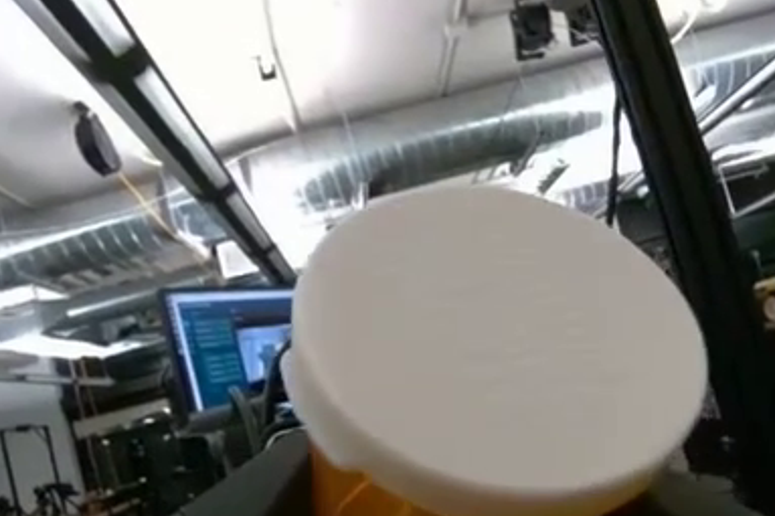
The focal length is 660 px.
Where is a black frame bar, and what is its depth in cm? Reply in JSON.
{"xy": [747, 377], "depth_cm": 44.7}
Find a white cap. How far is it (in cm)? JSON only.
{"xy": [496, 359], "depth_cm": 6.7}
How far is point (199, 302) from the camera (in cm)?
130.9
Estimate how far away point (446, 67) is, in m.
4.148
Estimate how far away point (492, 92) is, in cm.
447.2
